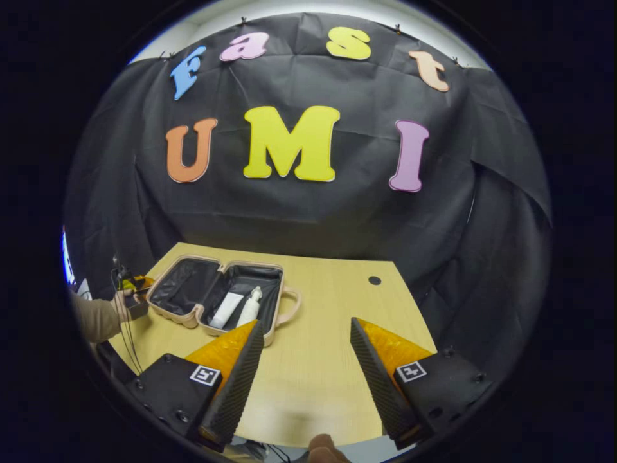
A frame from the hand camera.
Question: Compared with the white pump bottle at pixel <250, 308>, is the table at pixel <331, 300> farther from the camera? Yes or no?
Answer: yes

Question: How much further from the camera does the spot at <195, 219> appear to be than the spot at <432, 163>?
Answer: 19 centimetres

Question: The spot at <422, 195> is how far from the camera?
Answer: 82 centimetres

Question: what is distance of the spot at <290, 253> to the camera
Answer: 96 centimetres

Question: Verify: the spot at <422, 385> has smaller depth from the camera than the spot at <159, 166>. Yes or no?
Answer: yes

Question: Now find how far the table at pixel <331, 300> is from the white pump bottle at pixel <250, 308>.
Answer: 29 centimetres

